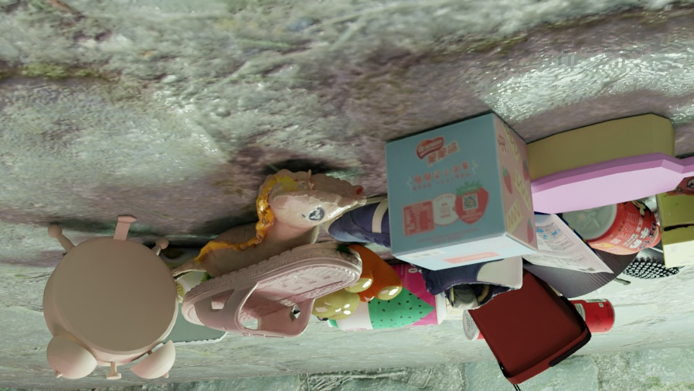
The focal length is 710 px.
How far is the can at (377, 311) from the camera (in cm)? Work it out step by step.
Edges: (327, 320), (446, 310)
Real size parallel to the image plane ≈ 16.8 cm
Size in pixels = sqrt((446 - 327)^2 + (320 - 310)^2) = 119 px
Distance = focal length * real size / size in pixels = 710 * 16.8 / 119 = 100.2 cm
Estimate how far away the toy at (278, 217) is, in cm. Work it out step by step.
Edges: (173, 275), (362, 188)
Real size parallel to the image plane ≈ 20.7 cm
Size in pixels = sqrt((362 - 173)^2 + (275 - 188)^2) = 208 px
Distance = focal length * real size / size in pixels = 710 * 20.7 / 208 = 70.7 cm
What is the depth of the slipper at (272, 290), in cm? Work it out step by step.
Edges: (187, 321), (360, 258)
Real size parallel to the image plane ≈ 19.0 cm
Size in pixels = sqrt((360 - 187)^2 + (321 - 258)^2) = 184 px
Distance = focal length * real size / size in pixels = 710 * 19.0 / 184 = 73.3 cm
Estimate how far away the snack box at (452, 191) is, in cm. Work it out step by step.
Edges: (464, 119), (464, 265)
Real size parallel to the image plane ≈ 11.4 cm
Size in pixels = 265 - 119 = 146 px
Distance = focal length * real size / size in pixels = 710 * 11.4 / 146 = 55.4 cm
